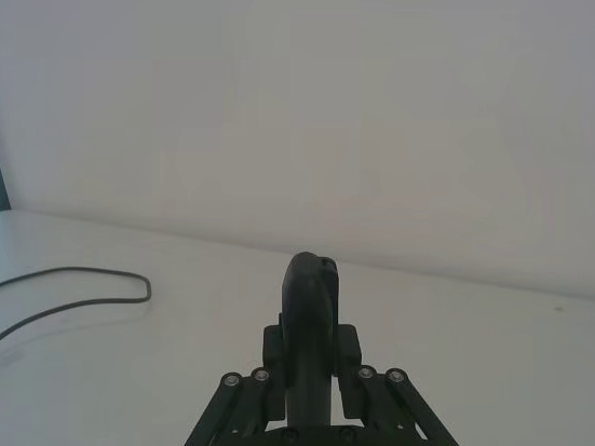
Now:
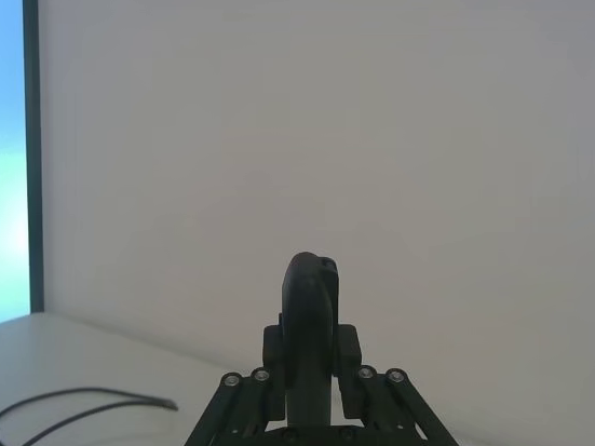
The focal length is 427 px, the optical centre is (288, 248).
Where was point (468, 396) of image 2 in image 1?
[438, 260]
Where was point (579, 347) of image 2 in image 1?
[547, 198]
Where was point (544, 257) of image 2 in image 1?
[515, 106]
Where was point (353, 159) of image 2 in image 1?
[308, 13]
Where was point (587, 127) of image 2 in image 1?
out of view
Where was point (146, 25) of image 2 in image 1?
out of view
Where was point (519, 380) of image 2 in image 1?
[488, 239]
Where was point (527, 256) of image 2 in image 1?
[497, 106]
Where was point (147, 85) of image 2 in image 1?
out of view
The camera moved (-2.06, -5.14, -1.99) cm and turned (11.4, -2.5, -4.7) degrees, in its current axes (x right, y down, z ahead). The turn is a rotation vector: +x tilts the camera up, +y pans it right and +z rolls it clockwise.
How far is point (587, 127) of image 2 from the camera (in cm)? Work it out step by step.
In image 1: out of view, so can't triangulate
Estimated depth ≈ 44.6 cm
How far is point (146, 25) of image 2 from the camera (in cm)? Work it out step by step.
In image 1: out of view, so can't triangulate
Estimated depth ≈ 63.7 cm
